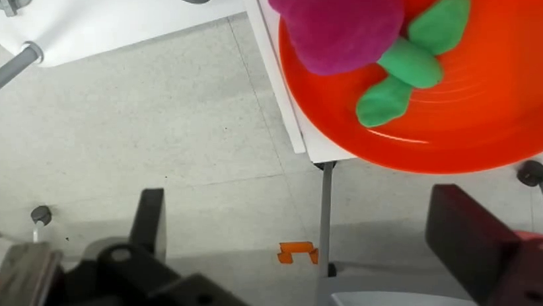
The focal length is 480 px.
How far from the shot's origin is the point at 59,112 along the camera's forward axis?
1415 millimetres

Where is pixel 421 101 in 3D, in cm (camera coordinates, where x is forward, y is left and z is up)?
(31.5, -9.2, 3.2)

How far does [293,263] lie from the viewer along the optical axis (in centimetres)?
164.4

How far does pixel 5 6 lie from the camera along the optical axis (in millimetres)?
729

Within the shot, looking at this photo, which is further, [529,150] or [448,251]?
[529,150]

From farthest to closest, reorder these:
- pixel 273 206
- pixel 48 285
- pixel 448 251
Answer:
pixel 273 206
pixel 448 251
pixel 48 285

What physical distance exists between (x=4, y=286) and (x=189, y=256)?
1.671 metres

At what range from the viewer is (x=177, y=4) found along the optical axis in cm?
70.3

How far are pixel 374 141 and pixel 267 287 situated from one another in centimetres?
150.6

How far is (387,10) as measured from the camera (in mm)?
259

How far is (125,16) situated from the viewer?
72.5 centimetres

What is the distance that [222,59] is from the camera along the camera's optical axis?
4.071ft

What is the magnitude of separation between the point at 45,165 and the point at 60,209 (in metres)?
0.193

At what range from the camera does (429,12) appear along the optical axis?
27.3 centimetres

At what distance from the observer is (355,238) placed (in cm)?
154.0

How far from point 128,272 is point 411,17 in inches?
9.30

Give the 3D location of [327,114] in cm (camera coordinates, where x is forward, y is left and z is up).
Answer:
(31.9, -3.6, 2.5)

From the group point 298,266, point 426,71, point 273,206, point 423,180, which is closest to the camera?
point 426,71

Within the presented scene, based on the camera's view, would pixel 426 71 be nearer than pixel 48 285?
No

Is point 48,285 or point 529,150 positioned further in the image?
point 529,150

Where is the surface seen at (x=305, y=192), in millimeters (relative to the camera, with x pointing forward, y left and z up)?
(1460, -98, -117)

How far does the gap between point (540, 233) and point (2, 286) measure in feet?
4.954
